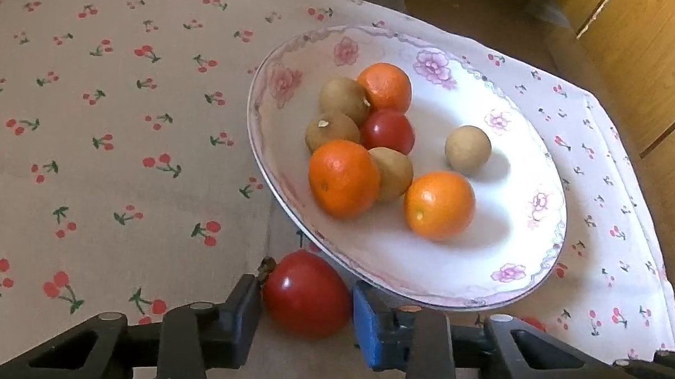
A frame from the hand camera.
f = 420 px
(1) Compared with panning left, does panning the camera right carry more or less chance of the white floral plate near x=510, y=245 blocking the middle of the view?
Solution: More.
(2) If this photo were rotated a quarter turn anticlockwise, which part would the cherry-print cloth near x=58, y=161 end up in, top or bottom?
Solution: Bottom.
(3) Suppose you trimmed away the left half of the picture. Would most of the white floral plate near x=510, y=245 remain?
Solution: Yes.
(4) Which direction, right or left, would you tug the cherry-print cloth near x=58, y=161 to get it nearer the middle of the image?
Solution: Right.
